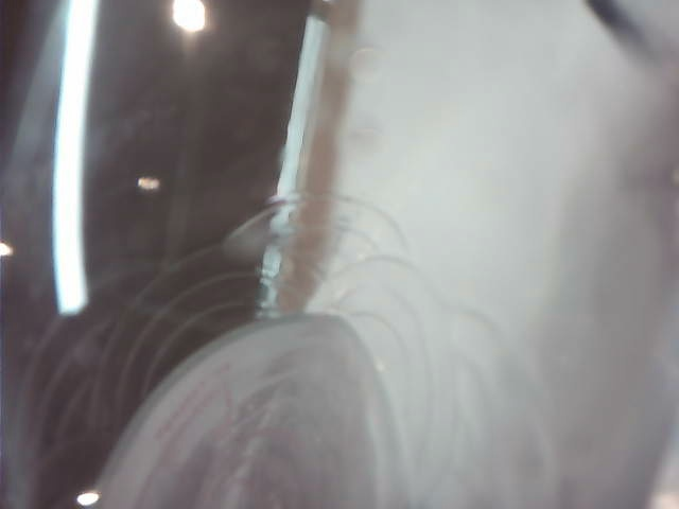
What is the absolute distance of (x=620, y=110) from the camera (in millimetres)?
175

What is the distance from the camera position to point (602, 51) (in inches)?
7.40
